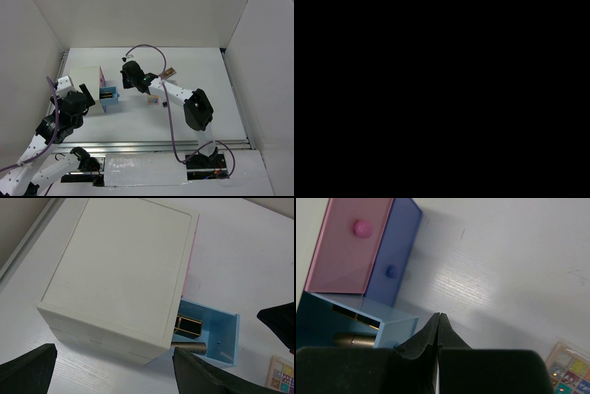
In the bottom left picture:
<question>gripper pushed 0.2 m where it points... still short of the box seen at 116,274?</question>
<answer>no</answer>
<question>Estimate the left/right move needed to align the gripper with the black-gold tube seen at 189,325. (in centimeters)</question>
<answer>right: 10.9</answer>
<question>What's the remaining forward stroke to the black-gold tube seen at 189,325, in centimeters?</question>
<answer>13.3</answer>
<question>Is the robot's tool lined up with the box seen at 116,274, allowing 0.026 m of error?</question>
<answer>no</answer>
